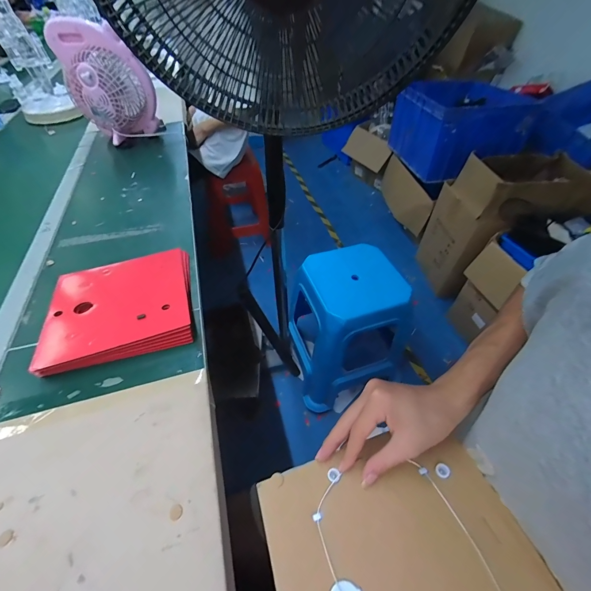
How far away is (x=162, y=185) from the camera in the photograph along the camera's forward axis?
0.807 m

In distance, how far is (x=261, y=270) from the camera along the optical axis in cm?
173.5

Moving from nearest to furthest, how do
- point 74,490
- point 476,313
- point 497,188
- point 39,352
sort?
point 74,490 < point 39,352 < point 497,188 < point 476,313

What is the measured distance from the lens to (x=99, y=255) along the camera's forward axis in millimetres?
638

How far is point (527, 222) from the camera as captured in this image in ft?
3.394

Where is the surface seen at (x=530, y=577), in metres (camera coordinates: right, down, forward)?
(0.189, 0.226, 0.238)

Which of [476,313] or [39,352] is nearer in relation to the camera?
[39,352]

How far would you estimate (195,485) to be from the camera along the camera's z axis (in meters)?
0.342

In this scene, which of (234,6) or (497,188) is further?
(497,188)

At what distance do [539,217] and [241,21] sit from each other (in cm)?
108.6

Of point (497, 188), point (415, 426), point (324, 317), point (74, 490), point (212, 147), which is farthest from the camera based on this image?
point (212, 147)

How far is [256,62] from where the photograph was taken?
461 millimetres

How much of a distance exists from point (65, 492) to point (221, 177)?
1337mm

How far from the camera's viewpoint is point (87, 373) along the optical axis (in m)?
0.438

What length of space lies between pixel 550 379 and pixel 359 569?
0.752ft

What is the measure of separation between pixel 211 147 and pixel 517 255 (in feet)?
4.343

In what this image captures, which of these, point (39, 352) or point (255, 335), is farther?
point (255, 335)

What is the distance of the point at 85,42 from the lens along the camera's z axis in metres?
0.842

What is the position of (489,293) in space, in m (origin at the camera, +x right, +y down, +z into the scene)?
(0.696, -0.009, 1.062)

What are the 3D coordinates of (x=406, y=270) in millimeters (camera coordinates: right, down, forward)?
(698, -160, 1869)

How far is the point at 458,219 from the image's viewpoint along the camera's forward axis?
1.235 metres

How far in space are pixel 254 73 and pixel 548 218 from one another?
106.3 cm

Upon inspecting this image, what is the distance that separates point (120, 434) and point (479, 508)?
41.0 cm
